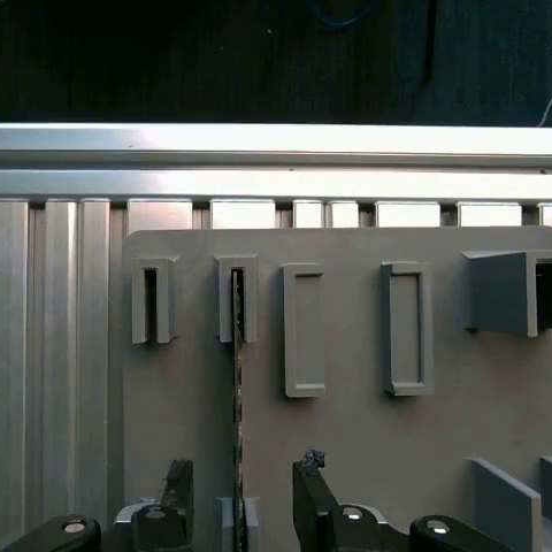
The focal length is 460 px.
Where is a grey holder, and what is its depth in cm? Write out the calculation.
Position in the image: (527, 292)
Edge pixels: (523, 252), (523, 335)
Size in pixels = 335 − 252 = 83 px
Actual size ≈ 3.2 cm
Distance from the camera = focal length × actual size ÷ size in pixels = 460 × 3.2 ÷ 83 = 17.7 cm
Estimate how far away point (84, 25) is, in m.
1.06
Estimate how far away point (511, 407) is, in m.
0.21
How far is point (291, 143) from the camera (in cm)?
21.6
